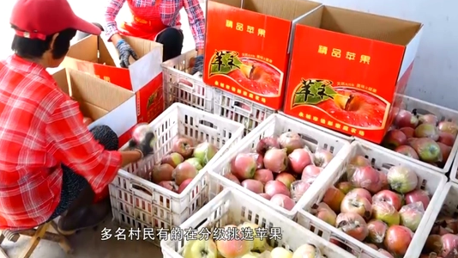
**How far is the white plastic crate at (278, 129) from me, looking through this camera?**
2.13 metres

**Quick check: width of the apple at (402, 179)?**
0.08 metres

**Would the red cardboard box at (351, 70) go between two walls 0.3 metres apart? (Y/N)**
N

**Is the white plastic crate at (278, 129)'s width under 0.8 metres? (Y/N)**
Y

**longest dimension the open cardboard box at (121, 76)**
0.40 metres

